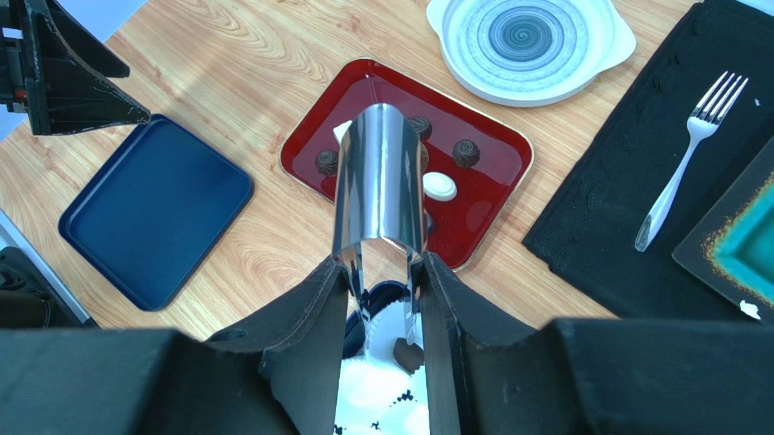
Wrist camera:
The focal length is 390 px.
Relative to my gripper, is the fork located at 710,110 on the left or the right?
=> right
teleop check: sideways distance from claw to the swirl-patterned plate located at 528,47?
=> right: 6.4 inches
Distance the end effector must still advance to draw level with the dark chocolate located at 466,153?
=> 8.8 inches
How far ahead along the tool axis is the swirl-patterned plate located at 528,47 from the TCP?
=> 13.4 inches
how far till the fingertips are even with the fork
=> 9.6 inches
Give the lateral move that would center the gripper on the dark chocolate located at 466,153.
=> right: 3.4 inches
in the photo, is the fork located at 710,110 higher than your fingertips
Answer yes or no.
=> yes
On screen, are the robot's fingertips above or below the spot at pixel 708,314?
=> above
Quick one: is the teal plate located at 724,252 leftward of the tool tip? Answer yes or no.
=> no
